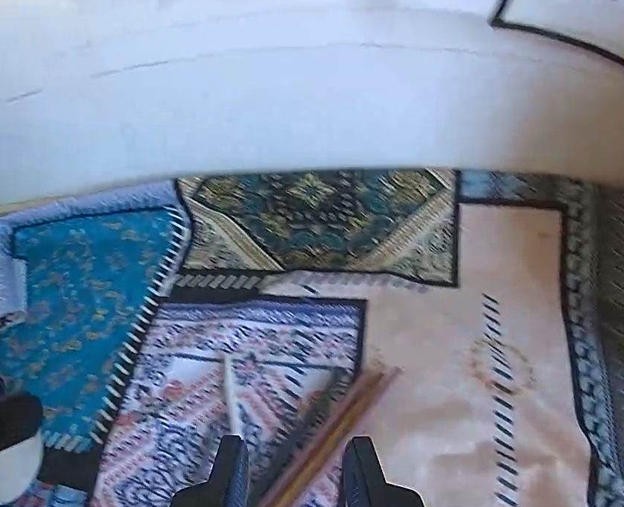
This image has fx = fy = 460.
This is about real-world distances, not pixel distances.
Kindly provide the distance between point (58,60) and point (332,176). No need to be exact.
261 mm.
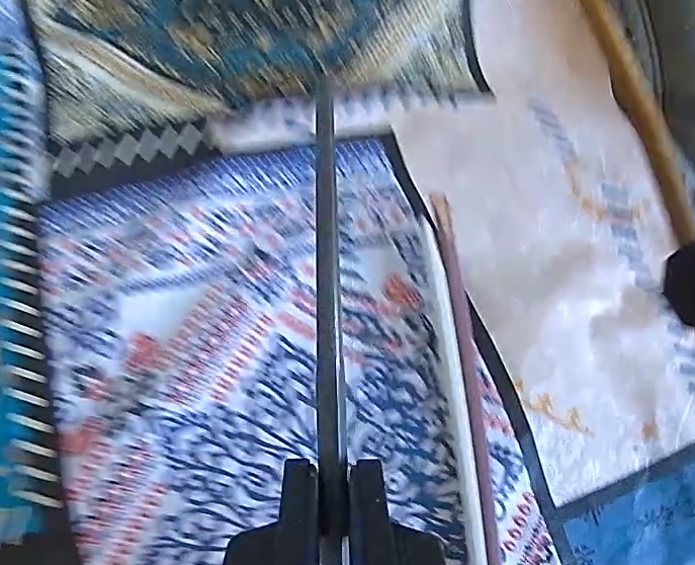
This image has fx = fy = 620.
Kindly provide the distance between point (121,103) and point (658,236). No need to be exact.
287 mm.
